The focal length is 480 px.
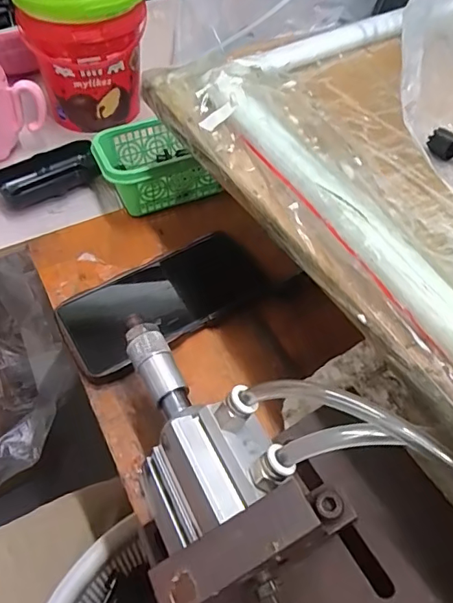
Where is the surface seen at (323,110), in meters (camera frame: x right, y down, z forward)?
(0.067, -0.133, 0.333)

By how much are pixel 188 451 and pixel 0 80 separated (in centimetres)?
42.8

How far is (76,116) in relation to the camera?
534 mm

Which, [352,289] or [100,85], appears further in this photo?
[100,85]

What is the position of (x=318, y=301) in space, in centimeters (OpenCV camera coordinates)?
(7.2, -0.1, 39.3)

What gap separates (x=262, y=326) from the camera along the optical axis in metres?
0.392

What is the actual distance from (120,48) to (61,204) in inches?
6.93

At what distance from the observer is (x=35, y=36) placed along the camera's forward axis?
47.1 cm

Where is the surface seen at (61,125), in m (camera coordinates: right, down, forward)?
(-0.198, -0.210, 0.552)

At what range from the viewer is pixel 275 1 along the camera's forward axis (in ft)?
1.343

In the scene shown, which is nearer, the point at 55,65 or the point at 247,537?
the point at 247,537

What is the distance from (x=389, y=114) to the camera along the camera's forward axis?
0.336m

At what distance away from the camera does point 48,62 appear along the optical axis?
1.592ft

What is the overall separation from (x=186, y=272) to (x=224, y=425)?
9.57 inches

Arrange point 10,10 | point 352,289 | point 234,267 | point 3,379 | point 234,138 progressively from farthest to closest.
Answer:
point 3,379, point 10,10, point 234,267, point 234,138, point 352,289

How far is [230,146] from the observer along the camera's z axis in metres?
0.311

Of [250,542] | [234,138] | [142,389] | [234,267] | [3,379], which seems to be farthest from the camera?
[3,379]

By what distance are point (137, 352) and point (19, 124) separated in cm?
35.4

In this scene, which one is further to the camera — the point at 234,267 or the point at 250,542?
the point at 234,267

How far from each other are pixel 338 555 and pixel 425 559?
4.0 centimetres

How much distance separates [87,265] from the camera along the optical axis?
0.420m

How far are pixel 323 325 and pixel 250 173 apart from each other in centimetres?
15.1

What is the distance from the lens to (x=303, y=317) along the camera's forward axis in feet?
1.291
